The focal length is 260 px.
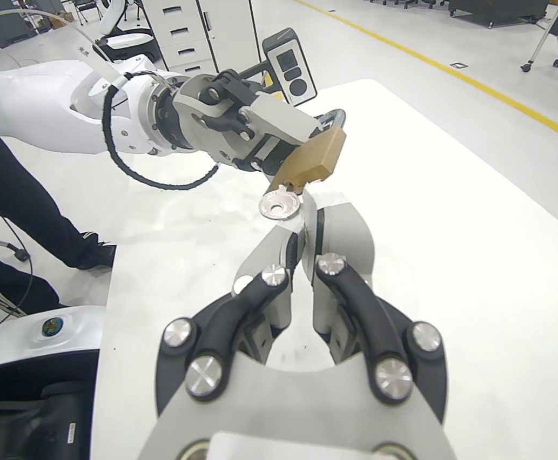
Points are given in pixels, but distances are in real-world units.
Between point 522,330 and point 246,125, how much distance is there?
33.2 centimetres

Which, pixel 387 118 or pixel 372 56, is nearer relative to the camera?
pixel 387 118

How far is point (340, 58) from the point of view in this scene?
2442mm

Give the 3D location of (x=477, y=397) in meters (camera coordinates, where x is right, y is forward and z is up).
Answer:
(0.178, 0.228, -0.152)

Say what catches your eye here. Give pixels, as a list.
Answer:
- silver key (279, 208)
- padlock (316, 157)

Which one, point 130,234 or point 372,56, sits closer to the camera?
point 130,234

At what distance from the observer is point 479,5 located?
2.660 meters

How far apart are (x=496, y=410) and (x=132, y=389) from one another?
1.150 ft

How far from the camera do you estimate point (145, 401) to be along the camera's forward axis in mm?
274

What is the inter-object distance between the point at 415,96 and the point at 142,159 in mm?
2075

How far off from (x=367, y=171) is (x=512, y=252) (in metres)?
0.223

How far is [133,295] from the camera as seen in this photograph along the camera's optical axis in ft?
1.145

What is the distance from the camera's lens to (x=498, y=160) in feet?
4.297

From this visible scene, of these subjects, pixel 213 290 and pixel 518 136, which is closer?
pixel 213 290

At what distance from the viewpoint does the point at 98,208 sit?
151.9 cm

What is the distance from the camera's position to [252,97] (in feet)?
0.525

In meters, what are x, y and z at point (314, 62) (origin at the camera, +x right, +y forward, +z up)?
(0.373, 2.436, 1.722)

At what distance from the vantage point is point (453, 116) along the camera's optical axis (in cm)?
161.1
